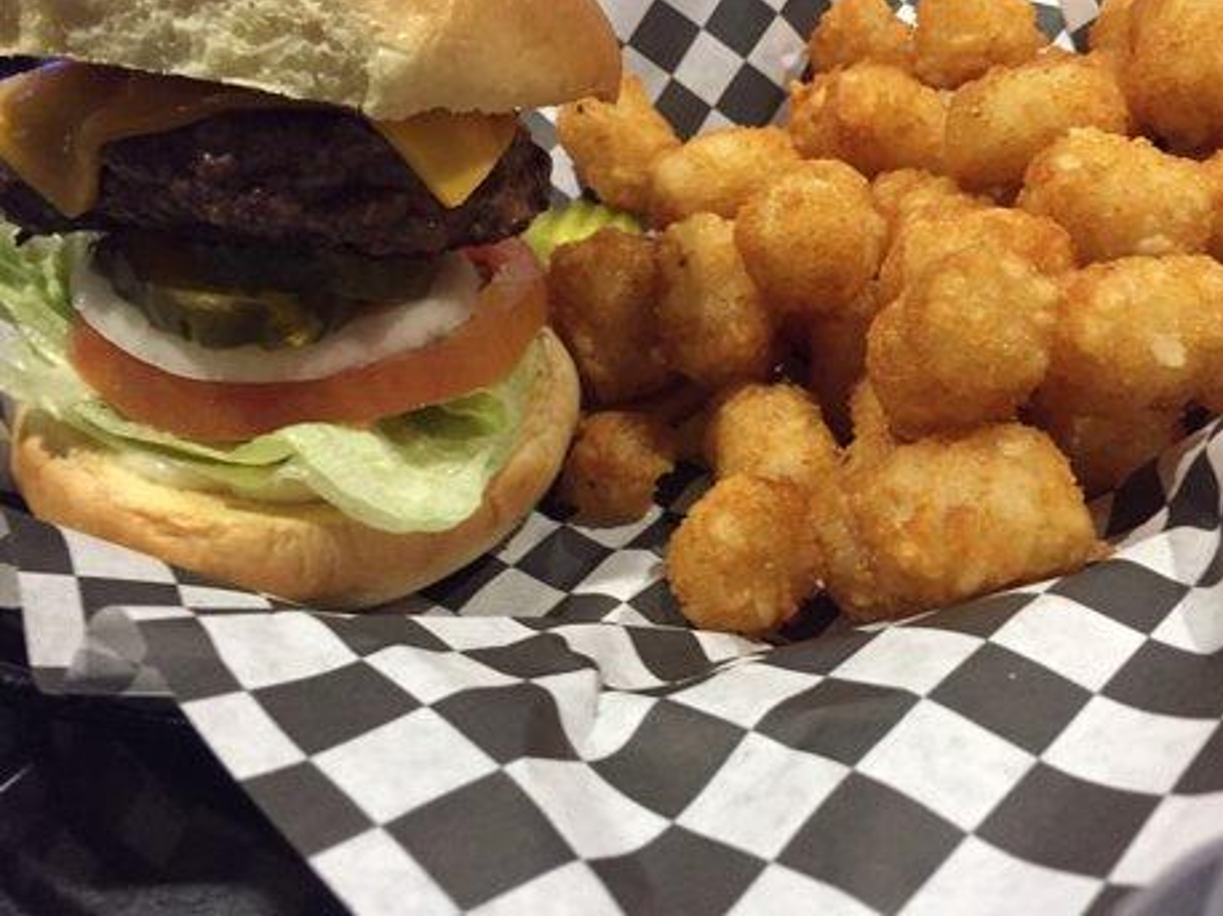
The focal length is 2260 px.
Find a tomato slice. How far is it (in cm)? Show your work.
Pixel: (348, 388)
Edges: (118, 409), (540, 324)
Size in pixels = sqrt((540 - 118)**2 + (409 - 324)**2) = 430 px
Actual size ~ 8.1 cm
Depth = focal length * actual size / size in pixels = 2260 * 8.1 / 430 = 42.6 cm
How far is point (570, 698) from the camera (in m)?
0.38
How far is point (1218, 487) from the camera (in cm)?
39.0
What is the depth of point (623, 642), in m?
0.41
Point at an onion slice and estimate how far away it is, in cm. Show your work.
Pixel: (289, 361)
Edges: (102, 335), (465, 319)
Size in pixels = sqrt((465 - 102)**2 + (335 - 319)**2) = 363 px
Actual size ~ 6.9 cm
Depth = focal length * actual size / size in pixels = 2260 * 6.9 / 363 = 43.0 cm
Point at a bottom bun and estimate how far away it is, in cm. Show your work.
Pixel: (289, 530)
Edges: (38, 514), (551, 482)
Size in pixels = sqrt((551 - 38)**2 + (514 - 482)**2) = 514 px
Actual size ~ 9.6 cm
Depth = focal length * actual size / size in pixels = 2260 * 9.6 / 514 = 42.2 cm
